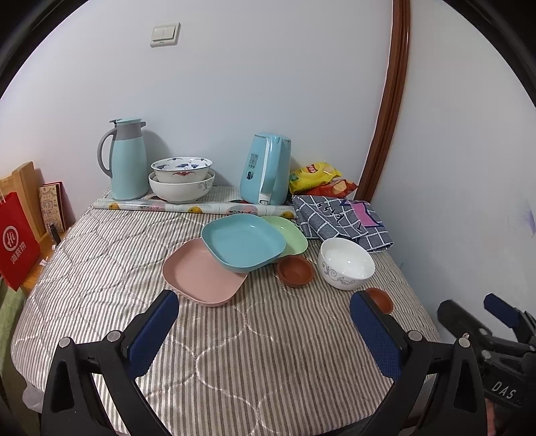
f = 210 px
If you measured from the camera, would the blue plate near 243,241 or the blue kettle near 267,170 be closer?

the blue plate

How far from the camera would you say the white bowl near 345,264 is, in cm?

about 42.3 cm

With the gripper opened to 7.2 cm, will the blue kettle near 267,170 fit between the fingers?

no

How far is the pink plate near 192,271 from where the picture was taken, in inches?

about 14.2 in

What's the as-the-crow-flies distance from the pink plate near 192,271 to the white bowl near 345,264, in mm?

about 315 mm

